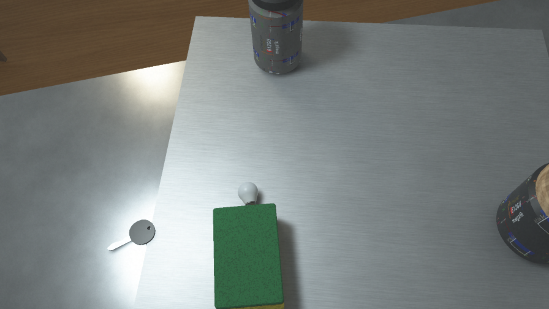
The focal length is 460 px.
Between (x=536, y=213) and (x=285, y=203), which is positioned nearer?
(x=536, y=213)

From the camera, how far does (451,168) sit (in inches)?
20.21

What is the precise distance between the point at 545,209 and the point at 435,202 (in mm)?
116

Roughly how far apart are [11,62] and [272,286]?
5.787 feet

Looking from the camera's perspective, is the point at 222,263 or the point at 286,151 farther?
the point at 286,151

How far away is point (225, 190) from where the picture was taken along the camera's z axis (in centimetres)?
50.9

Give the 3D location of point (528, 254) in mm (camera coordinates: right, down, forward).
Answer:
(249, 98, 447)

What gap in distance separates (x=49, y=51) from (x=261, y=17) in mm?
1589

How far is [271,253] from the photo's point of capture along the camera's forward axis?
1.422 ft

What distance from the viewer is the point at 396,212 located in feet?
1.612

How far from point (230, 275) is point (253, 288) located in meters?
0.025

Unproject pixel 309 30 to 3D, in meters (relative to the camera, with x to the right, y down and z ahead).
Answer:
(0.047, -0.167, 0.614)

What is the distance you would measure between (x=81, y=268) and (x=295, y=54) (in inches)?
13.38

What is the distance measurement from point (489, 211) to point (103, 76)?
19.32 inches

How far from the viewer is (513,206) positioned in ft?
1.446

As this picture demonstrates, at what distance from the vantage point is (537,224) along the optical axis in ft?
1.341

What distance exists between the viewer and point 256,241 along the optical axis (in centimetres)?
43.9

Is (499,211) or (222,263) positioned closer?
(222,263)

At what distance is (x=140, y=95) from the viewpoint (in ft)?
1.886

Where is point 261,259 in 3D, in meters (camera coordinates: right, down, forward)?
(-0.012, 0.099, 0.431)

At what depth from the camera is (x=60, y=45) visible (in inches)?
71.16
